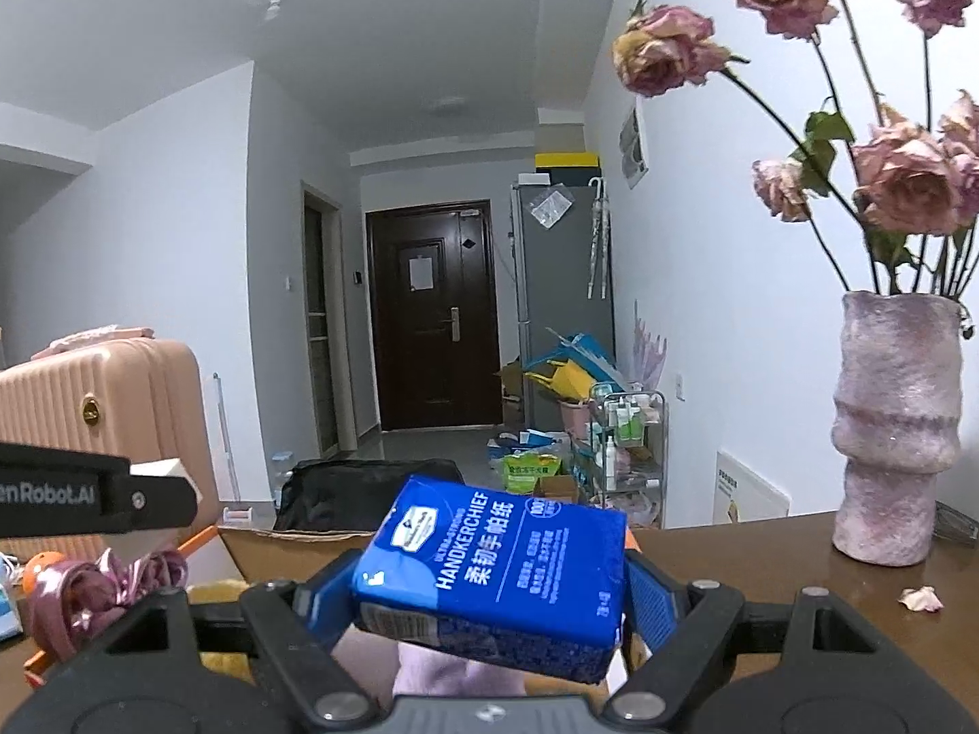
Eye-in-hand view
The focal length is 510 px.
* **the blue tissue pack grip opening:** 6.6 cm
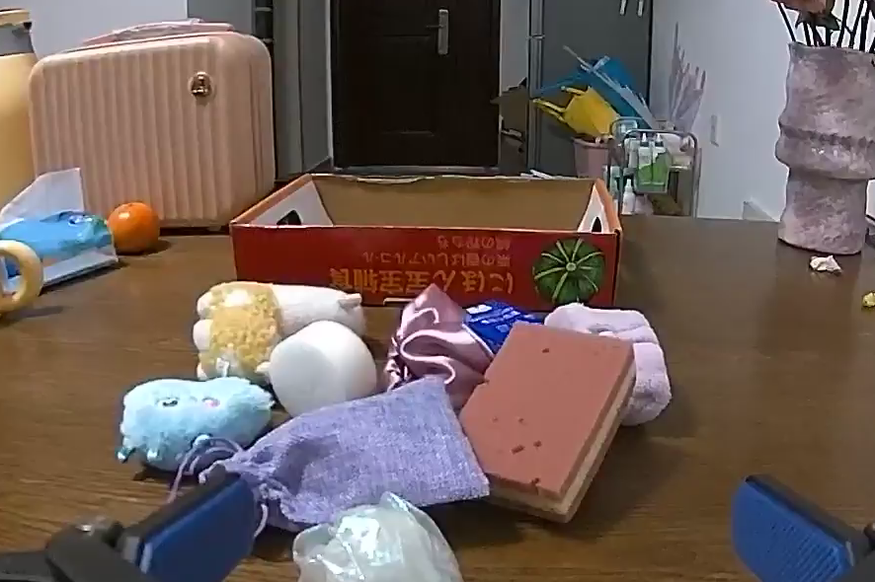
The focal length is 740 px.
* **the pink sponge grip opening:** 7.4 cm
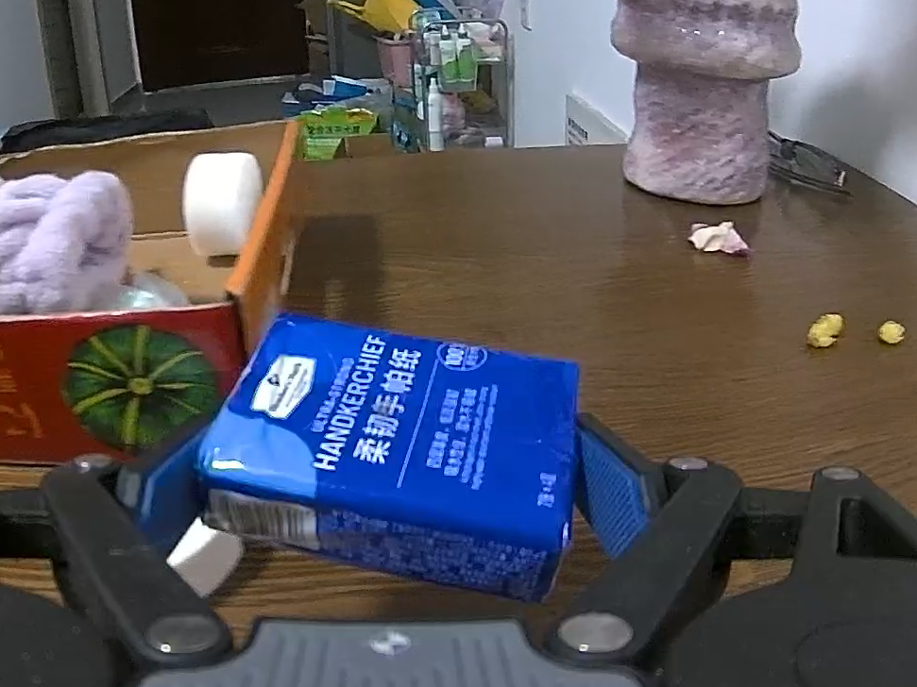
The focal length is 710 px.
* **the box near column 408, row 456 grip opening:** 6.6 cm
